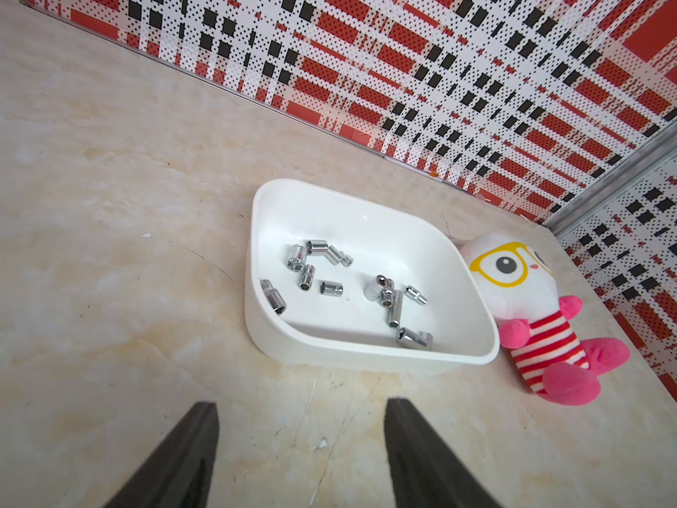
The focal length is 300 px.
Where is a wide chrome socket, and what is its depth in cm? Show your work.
Pixel: (411, 339)
Edges: (396, 335), (432, 343)
Size in the image = √((432 - 396)² + (343 - 335)²) = 37 px
Actual size ≈ 3.9 cm
Distance = focal length × actual size / size in the image = 300 × 3.9 / 37 = 31.6 cm
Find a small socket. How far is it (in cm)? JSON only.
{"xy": [297, 251], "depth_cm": 31.6}
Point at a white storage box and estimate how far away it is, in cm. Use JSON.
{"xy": [285, 225], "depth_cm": 33.6}
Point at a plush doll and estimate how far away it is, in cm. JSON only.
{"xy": [558, 362], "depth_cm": 32.1}
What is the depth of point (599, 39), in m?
0.509
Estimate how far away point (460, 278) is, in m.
0.340
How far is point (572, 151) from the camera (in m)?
0.651
